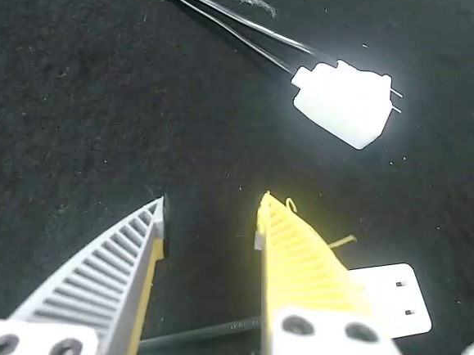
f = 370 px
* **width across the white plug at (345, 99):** 5.4 centimeters
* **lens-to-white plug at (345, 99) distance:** 20.0 centimeters
